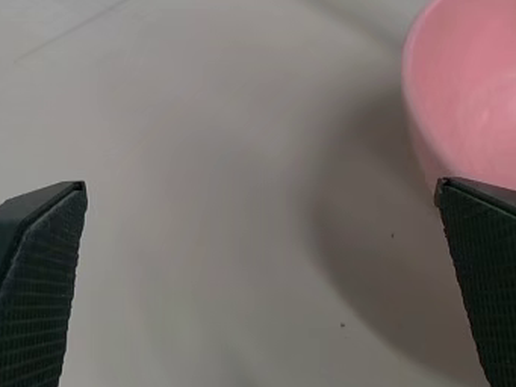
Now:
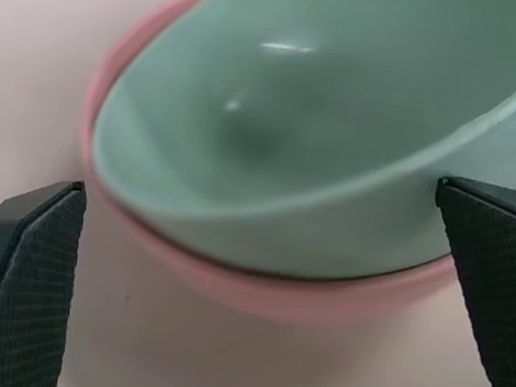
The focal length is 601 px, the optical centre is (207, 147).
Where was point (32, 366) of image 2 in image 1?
on the gripper
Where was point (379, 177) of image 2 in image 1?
moved
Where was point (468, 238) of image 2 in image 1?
on the gripper
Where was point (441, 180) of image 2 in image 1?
on the gripper
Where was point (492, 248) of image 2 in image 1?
on the gripper
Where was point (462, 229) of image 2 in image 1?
on the gripper
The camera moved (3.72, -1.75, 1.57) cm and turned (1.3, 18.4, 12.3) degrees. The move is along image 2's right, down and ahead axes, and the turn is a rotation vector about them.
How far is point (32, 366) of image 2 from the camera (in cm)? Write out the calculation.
Match in image 1: it moves with the camera, so can't triangulate
Depth by eye ≈ 7.4 cm
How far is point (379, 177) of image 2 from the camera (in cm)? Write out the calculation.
Match in image 1: it moved, so can't triangulate
Depth by eye ≈ 9.9 cm
